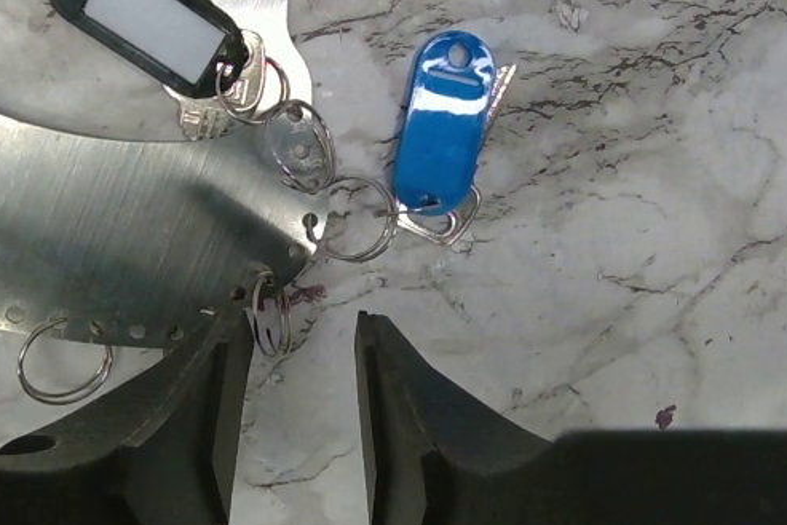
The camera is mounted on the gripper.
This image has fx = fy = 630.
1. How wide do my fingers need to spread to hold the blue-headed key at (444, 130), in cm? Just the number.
2.3
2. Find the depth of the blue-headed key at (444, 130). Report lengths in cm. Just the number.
16.5
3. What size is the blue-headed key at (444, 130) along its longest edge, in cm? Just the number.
4.9
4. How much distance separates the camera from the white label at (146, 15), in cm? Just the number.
14.5
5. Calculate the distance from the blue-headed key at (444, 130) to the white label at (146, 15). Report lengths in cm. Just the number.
7.9
